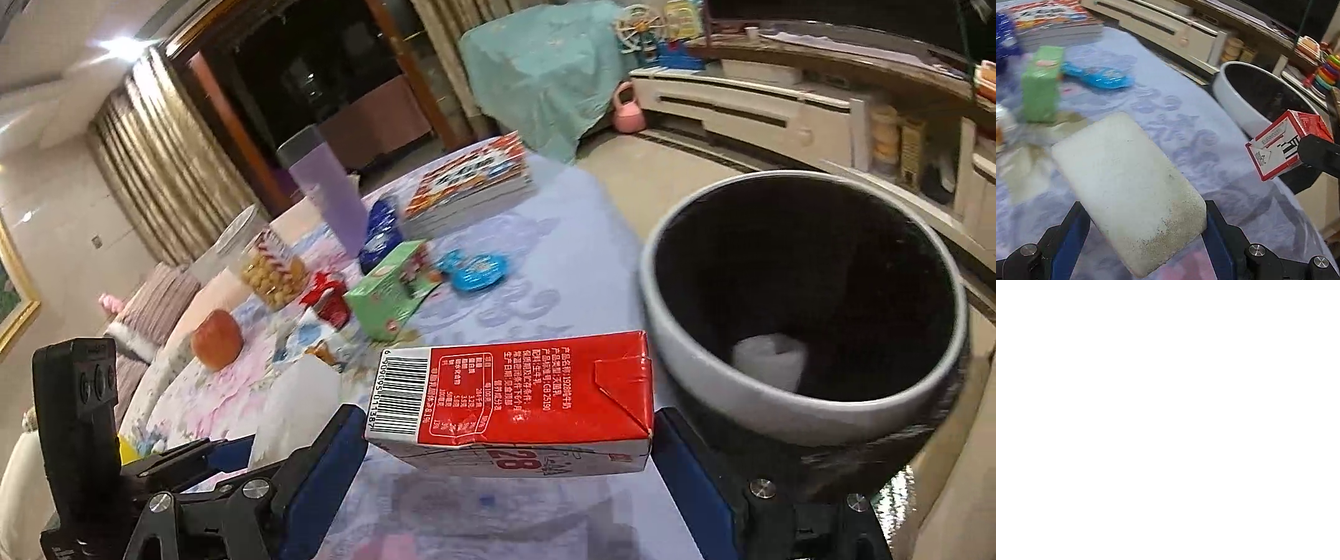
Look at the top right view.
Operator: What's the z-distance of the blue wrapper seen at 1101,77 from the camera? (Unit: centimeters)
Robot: 25.2 centimeters
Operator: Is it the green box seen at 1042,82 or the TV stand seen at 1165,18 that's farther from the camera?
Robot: The TV stand
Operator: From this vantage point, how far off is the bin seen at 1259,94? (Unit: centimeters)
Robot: 40.9 centimeters
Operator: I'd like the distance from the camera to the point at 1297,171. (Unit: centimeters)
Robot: 25.4 centimeters
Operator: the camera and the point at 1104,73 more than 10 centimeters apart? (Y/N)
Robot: Y
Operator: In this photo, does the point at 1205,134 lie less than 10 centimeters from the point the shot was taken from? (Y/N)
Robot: N
